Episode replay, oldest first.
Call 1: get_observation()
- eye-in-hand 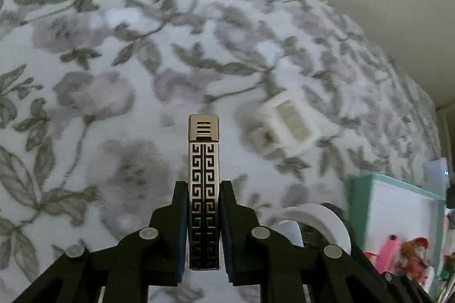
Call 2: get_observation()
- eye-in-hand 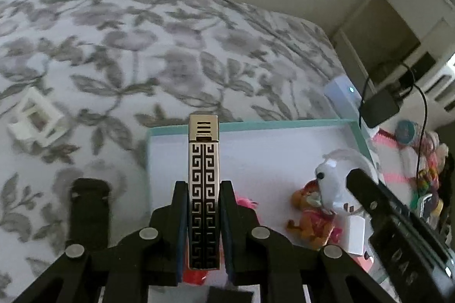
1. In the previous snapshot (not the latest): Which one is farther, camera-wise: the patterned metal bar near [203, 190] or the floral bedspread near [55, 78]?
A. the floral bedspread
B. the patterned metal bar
A. the floral bedspread
